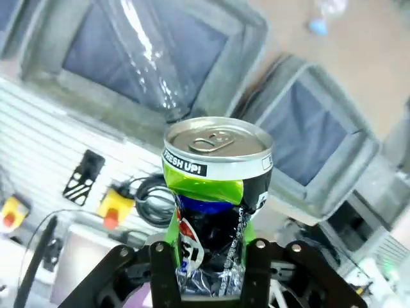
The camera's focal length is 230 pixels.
Please estimate how far the point at (187, 210) lies from the Can basket located at (308, 128). No need to be exact.
Roughly 15 in.

Please estimate how far the point at (229, 105) lies from the point at (270, 53). No need to be exact.
Roughly 6 in.

Please estimate how far the point at (354, 118) lies from the point at (229, 172). No need to be exact.
Roughly 16 in.

